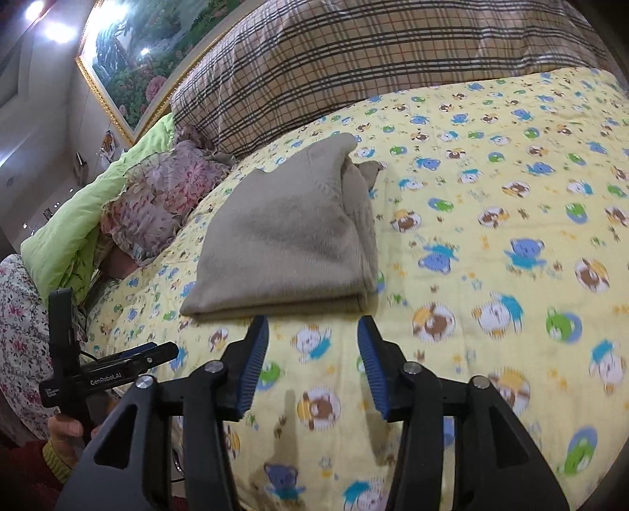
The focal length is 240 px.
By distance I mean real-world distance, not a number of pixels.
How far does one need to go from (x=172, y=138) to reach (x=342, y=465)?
0.860 metres

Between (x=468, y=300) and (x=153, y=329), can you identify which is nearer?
(x=468, y=300)

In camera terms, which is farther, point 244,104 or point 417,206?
point 244,104

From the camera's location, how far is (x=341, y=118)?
45.0 cm

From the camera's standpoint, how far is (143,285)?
0.459m

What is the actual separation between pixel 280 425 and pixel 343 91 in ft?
1.945

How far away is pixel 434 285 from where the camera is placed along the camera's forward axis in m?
0.163

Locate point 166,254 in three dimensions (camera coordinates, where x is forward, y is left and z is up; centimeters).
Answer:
(50.8, 35.1, 1.3)

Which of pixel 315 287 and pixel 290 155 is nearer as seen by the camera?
pixel 315 287

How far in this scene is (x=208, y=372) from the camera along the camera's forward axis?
0.236 ft

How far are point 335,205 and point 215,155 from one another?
62.7cm

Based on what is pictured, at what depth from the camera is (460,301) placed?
0.142 m

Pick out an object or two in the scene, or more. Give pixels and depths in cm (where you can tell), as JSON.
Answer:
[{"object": "bear-print sheet", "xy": [511, 235], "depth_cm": 14.4}, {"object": "plaid quilt", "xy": [354, 59], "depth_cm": 38.1}, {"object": "folded garment", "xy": [286, 235], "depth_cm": 21.6}, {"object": "gilt-framed landscape painting", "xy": [149, 51]}, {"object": "floral pillow", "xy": [157, 196], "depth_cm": 54.8}, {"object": "lime-green quilt", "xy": [79, 219]}]

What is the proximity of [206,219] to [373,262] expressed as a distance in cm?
45.4

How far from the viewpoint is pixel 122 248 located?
0.510 metres

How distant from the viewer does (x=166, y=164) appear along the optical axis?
1.903 ft

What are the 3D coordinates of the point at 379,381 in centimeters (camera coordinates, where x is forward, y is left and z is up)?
(7.8, -2.4, -4.4)

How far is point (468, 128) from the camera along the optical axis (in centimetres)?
27.1
